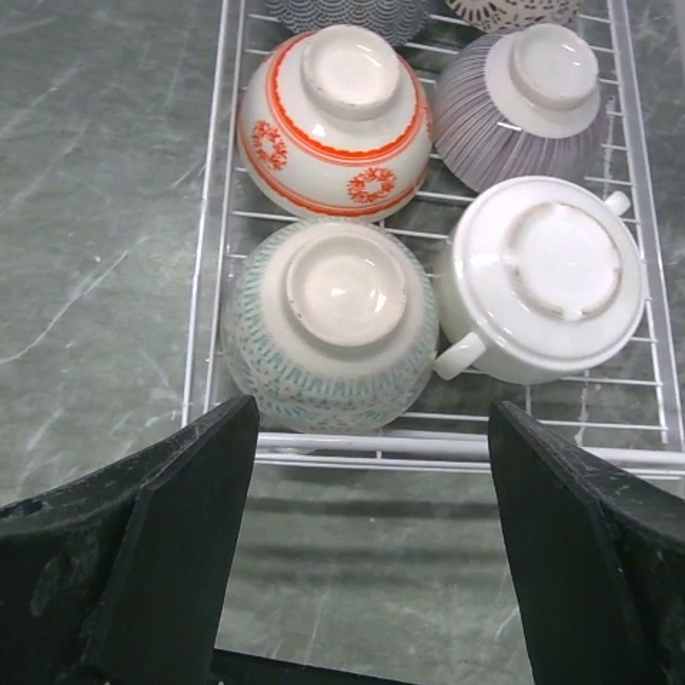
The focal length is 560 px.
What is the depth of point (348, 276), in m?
0.246
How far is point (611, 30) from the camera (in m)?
0.452
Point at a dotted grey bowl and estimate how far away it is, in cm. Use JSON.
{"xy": [396, 20], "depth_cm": 33.5}
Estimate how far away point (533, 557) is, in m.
0.108
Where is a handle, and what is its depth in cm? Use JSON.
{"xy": [455, 360], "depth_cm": 27.3}
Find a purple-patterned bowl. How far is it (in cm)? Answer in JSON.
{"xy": [518, 110], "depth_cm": 30.0}
